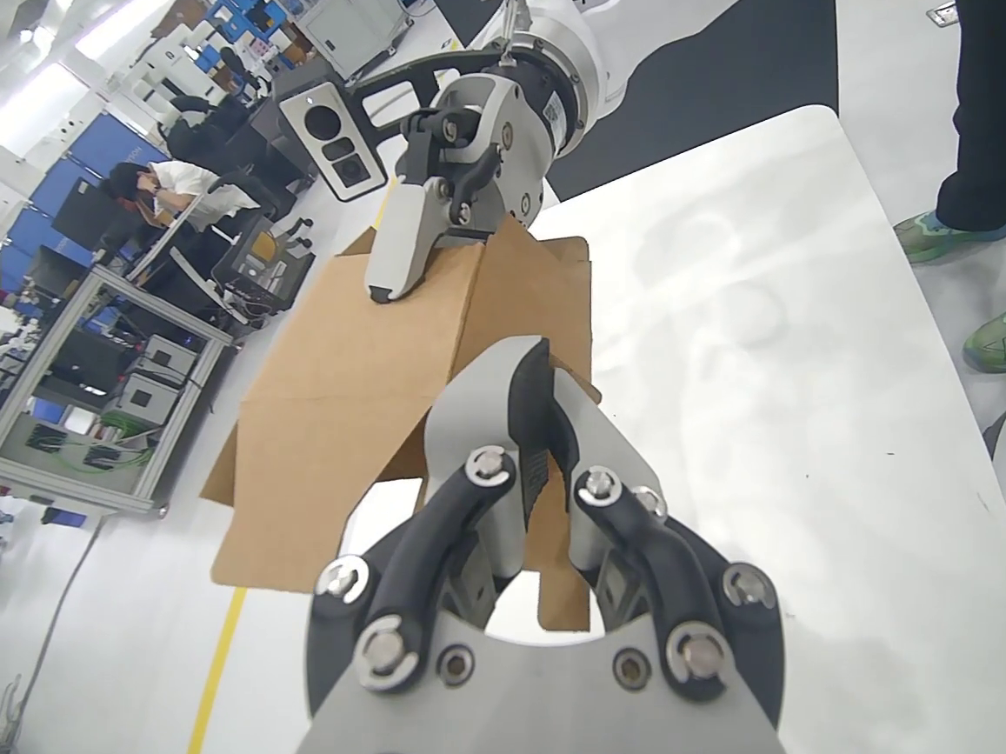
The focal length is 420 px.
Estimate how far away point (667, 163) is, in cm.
51.2
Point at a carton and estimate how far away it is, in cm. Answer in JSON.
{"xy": [349, 366], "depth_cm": 15.2}
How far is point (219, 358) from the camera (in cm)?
279.9
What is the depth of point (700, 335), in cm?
38.6
